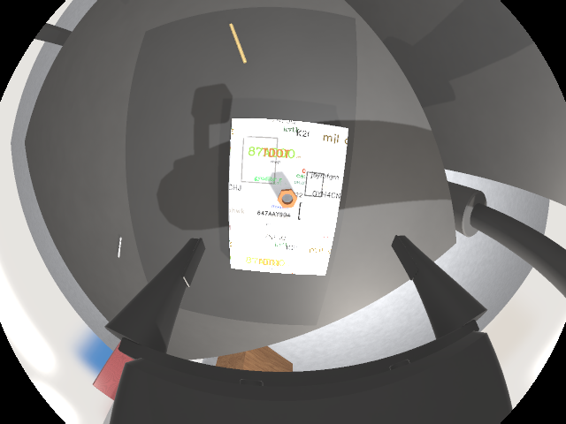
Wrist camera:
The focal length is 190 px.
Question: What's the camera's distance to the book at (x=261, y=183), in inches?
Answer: Somewhere near 8.4 in.

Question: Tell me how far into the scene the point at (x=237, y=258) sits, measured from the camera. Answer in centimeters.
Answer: 24.3 cm.

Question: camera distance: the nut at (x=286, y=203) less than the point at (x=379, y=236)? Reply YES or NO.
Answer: YES

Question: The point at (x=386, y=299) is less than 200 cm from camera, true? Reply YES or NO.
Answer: YES

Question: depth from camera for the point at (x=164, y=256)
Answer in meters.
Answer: 0.263 m from the camera.

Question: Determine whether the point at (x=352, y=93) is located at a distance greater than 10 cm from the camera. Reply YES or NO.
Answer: YES

